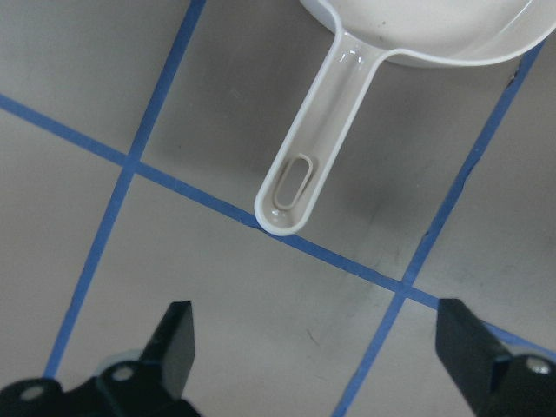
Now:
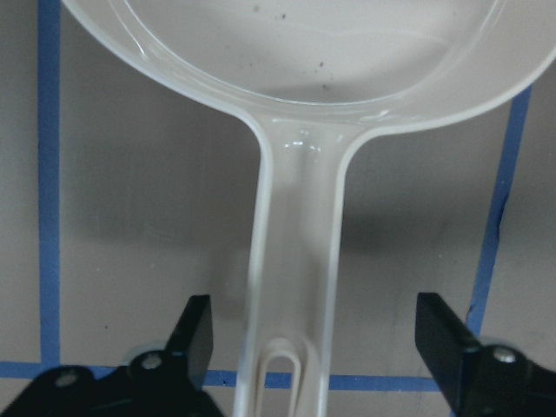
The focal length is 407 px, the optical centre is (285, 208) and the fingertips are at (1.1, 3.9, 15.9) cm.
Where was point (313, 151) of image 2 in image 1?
[358, 62]
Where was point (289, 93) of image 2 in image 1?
[357, 33]
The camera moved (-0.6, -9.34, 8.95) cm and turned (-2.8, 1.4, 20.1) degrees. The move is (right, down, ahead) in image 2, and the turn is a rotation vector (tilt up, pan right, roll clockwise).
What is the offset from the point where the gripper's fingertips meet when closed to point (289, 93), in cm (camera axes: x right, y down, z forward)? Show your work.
Match in image 1: (357, 33)
Lens distortion: small
Without the rotation = (357, 33) rotated by (2.8, -1.4, -20.1) degrees = (279, -3)
Shift in y = -3 - 93 = -96 px
Pixels from centre = -3 - 208 = -211 px
Depth = (focal length · move down - pixels from centre · move ahead) / shift = (407 · (-9.34) - (-211) · 8.95) / (-96) = (-3801.38 - (-1888.45)) / (-96) = -1912.93 / (-96) = 19.9 cm
Right of the camera = (x - centre x) · depth / focal length = (289 - 285) · 19.9 / 407 = 0.2 cm
Down from the camera = (y - centre y) · depth / focal length = (93 - 208) · 19.9 / 407 = -5.6 cm
Offset = (right, down, depth) - fingertips = (0.2, -5.6, 19.9) - (1.1, 3.9, 15.9) = (-0.9, -9.5, 4.0) cm
Would closing now pinch that exact spot? no
